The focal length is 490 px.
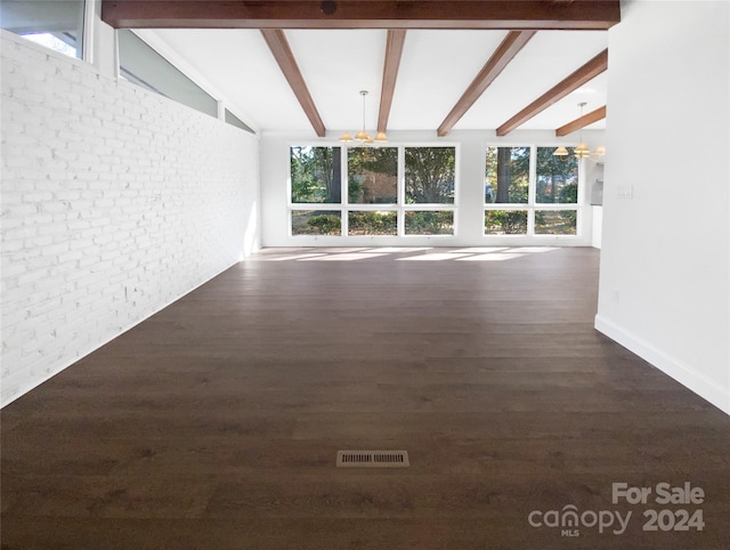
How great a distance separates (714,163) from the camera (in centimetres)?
279

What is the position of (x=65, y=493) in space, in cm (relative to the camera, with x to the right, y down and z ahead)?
(-118, 86, 193)

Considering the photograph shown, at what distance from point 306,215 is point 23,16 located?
8.35m

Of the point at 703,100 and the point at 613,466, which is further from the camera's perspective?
the point at 703,100

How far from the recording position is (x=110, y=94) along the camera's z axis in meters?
3.97

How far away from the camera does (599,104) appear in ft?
27.4

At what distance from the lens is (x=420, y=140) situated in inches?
431

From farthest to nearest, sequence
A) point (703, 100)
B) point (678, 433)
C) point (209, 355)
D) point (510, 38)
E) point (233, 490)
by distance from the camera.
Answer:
point (510, 38), point (209, 355), point (703, 100), point (678, 433), point (233, 490)

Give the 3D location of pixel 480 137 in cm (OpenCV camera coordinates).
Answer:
(258, -306, 1088)

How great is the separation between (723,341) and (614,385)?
0.63 metres

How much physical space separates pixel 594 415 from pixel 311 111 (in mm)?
7082

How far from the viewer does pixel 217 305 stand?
17.3 ft

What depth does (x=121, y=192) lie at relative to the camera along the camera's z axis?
13.6ft

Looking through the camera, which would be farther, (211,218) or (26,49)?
(211,218)

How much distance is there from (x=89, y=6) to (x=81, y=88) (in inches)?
31.9

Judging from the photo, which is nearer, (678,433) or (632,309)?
(678,433)

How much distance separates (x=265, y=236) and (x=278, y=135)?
2286mm

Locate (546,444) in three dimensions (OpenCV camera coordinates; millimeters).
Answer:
(861, 801, 2311)

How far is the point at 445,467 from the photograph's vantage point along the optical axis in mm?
2105

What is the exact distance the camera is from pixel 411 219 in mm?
11359

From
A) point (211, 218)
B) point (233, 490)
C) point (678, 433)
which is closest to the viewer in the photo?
point (233, 490)

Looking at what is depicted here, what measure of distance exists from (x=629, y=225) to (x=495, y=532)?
2852 mm

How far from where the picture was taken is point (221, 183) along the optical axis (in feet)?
24.6
